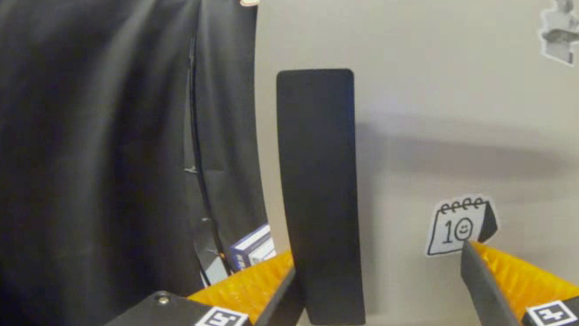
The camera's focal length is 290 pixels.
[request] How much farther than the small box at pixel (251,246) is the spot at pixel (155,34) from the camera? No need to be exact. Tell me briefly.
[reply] Roughly 12 centimeters.
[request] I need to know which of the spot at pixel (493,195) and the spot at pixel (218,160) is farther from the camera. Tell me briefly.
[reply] The farther one is the spot at pixel (218,160).
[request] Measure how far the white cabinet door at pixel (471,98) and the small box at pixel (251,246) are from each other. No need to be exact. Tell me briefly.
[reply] The distance is about 57 centimeters.
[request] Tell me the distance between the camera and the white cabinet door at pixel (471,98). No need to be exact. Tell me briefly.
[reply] Approximately 11 centimeters.
